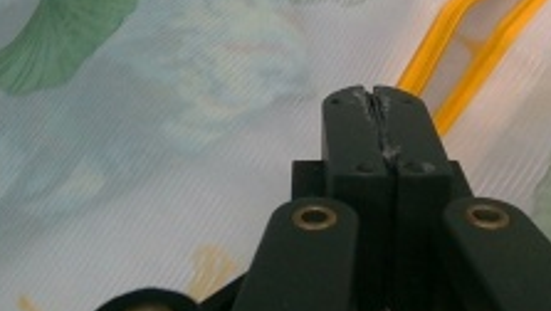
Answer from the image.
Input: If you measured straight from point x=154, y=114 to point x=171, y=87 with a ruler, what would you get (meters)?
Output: 0.009 meters
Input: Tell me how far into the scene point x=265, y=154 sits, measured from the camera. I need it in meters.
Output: 0.148 meters
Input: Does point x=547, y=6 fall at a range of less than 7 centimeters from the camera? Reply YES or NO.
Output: NO
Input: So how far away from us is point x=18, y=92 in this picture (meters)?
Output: 0.167 meters
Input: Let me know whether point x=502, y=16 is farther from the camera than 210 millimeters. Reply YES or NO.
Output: NO
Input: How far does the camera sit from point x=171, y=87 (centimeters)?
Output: 15.9 centimeters
